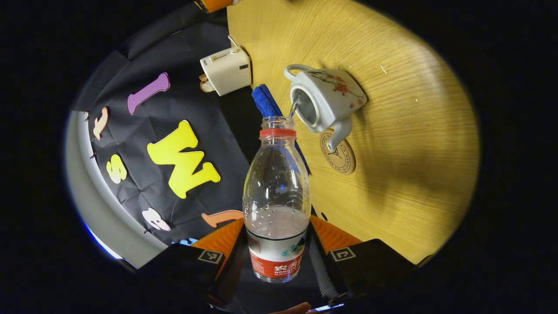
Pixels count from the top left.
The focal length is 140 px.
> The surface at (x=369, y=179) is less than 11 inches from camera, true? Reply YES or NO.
YES.
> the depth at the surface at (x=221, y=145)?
Roughly 21.5 inches.
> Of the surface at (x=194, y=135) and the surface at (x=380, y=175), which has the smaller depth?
The surface at (x=380, y=175).
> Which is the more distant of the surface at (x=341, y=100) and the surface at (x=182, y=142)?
The surface at (x=182, y=142).
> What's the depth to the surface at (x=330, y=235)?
Roughly 3.5 inches.
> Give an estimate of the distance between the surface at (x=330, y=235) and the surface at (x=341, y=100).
Roughly 5.0 inches.
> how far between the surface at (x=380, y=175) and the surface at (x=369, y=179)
Roughly 1.2 inches.
